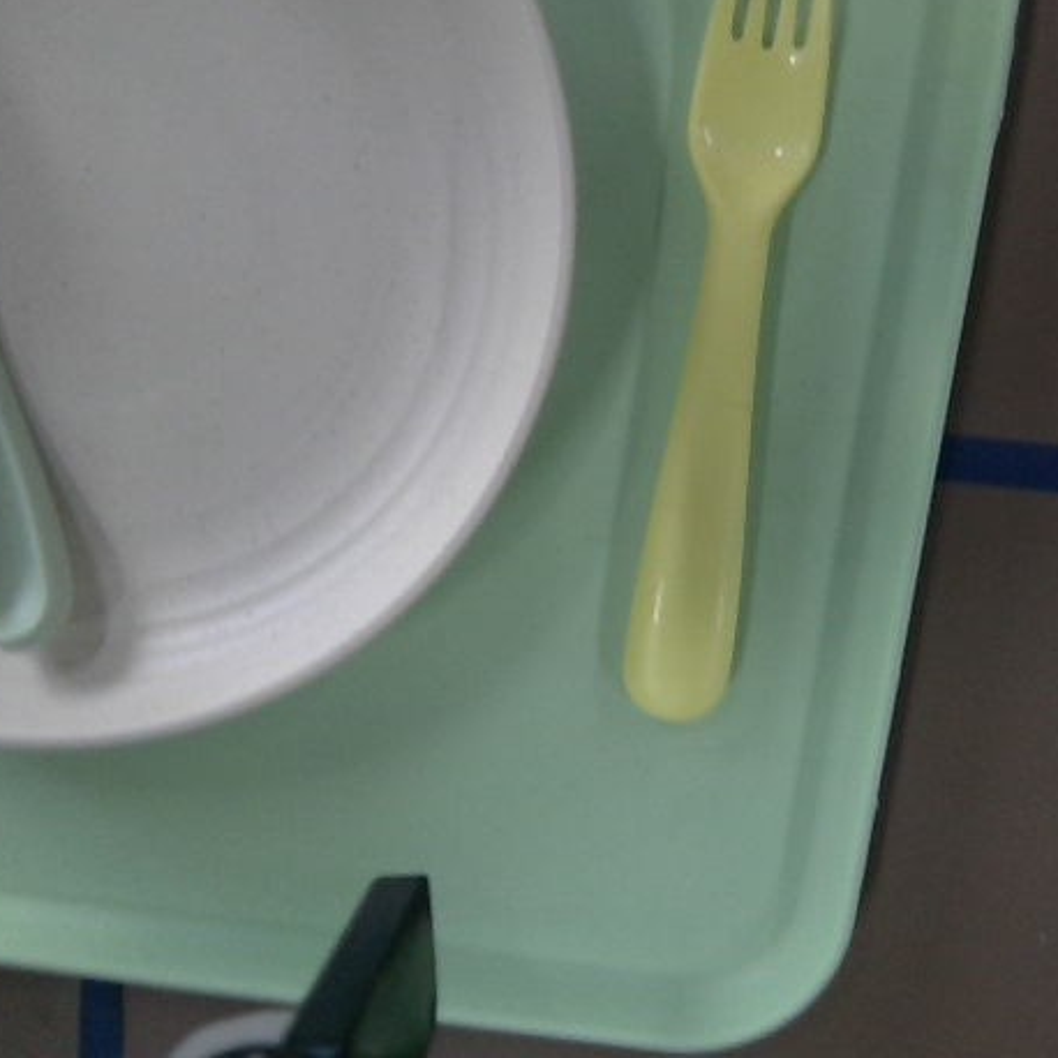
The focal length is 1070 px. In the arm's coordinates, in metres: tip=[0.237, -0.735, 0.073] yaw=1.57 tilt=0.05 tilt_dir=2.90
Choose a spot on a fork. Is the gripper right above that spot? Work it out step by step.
Fork: at (756, 109)
Where the gripper would land: (729, 768)
Gap right in the image ≈ 0.006 m
Gap up in the image ≈ 0.132 m
Image right, in the arm's axes = (cos(yaw), sin(yaw)) = (cos(1.57), sin(1.57)) = (0.001, 1.000)
Image up, in the arm's axes = (-sin(yaw), cos(yaw)) = (-1.000, 0.001)
Move = gap right × image right + gap up × image up = 0.006 × (0.001, 1.000) + 0.132 × (-1.000, 0.001) = (-0.132, 0.006) m
Goal = tip + move = (0.237, -0.735) + (-0.132, 0.006) = (0.105, -0.729) m
Length of the move = √((-0.132)² + 0.006²) = 0.132 m
Lined up (within 0.02 m)? 0.132 ≥ 0.02, so no
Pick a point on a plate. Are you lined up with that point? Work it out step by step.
Plate: at (264, 185)
Where the gripper would land: (729, 768)
Gap right in the image ≈ -0.089 m
Gap up in the image ≈ 0.119 m
Image right, in the arm's axes = (cos(yaw), sin(yaw)) = (cos(1.57), sin(1.57)) = (0.001, 1.000)
Image up, in the arm's axes = (-sin(yaw), cos(yaw)) = (-1.000, 0.001)
Move = gap right × image right + gap up × image up = -0.089 × (0.001, 1.000) + 0.119 × (-1.000, 0.001) = (-0.119, -0.089) m
Goal = tip + move = (0.237, -0.735) + (-0.119, -0.089) = (0.118, -0.824) m
Length of the move = √((-0.119)² + (-0.089)²) = 0.149 m
Lined up (within 0.02 m)? 0.149 ≥ 0.02, so no
